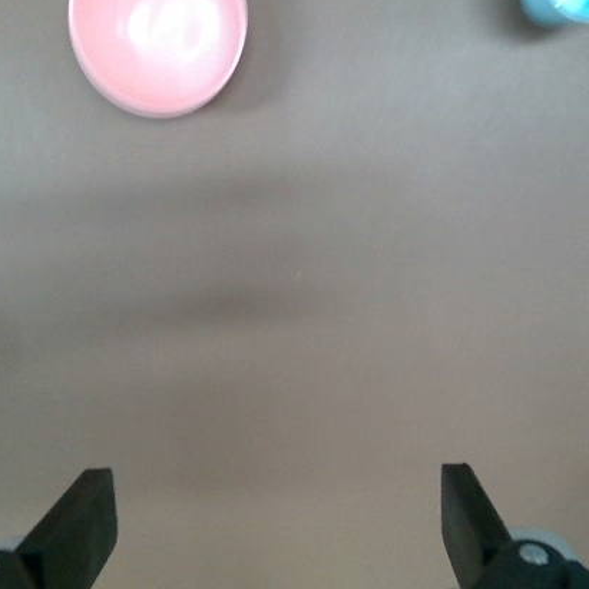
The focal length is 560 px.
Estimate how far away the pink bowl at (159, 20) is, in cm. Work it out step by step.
Actual span ≈ 13.6 cm
Endpoints: (69, 20), (247, 20)
Span in pixels = 247 - 69 = 178 px
Distance = focal length · actual span / span in pixels = 560 · 13.6 / 178 = 42.8 cm
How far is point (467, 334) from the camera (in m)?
0.514
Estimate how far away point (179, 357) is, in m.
0.536
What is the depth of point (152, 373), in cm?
54.2
